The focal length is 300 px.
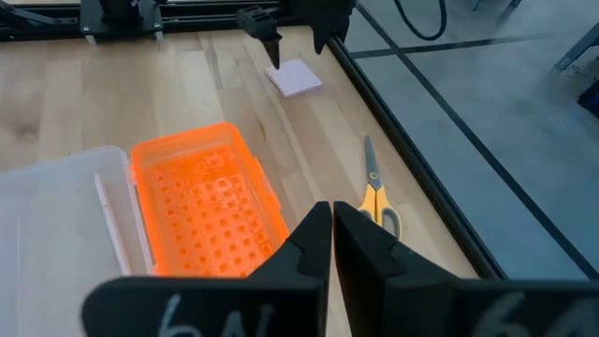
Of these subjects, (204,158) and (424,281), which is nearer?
(424,281)

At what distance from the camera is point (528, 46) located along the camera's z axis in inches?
112.63

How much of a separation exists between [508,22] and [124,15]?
379.7 cm

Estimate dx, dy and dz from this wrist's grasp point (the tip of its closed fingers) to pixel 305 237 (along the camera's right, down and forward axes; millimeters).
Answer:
(-9, -1, -30)

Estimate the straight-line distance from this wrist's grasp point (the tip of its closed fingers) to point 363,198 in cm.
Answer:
32.3

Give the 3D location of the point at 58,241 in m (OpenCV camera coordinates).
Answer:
(-0.257, 0.077, 0.321)

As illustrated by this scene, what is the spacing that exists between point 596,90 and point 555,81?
307mm

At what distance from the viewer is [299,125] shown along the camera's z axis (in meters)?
0.479

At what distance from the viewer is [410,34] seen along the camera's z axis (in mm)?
2642

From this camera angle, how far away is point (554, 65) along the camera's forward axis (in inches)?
107.14

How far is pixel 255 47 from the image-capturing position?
0.579m

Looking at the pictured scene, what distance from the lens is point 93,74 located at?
1.540ft

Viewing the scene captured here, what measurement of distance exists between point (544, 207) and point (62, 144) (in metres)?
2.209

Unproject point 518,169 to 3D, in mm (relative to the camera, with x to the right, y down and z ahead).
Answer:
(1379, 6, 1882)

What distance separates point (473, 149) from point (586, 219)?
716mm

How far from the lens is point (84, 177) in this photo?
14.47 inches

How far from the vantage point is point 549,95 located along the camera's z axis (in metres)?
2.422

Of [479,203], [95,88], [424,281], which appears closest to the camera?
[424,281]

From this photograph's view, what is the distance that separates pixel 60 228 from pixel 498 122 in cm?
248.7

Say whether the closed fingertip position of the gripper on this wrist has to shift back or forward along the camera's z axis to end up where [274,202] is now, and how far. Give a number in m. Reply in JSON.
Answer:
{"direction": "forward", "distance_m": 0.252}

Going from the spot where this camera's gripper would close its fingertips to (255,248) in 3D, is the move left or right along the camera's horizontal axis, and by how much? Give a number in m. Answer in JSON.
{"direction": "left", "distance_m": 0.061}

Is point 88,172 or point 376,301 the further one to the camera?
point 88,172

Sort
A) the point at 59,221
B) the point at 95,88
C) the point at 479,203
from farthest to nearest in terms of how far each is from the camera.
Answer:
the point at 479,203 > the point at 95,88 > the point at 59,221

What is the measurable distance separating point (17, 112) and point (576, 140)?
2.939 meters

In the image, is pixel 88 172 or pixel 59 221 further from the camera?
pixel 88 172

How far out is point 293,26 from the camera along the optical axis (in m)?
0.641

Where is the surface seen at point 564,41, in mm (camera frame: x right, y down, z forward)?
(2690, -1285, 3027)
